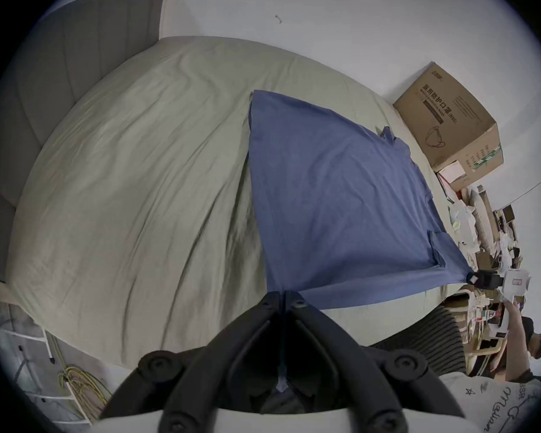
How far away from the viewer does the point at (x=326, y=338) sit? 6 centimeters
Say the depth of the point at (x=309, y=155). 31 centimeters
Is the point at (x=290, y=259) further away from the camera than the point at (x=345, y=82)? No
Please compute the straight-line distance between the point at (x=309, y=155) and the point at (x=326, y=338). 30 centimeters
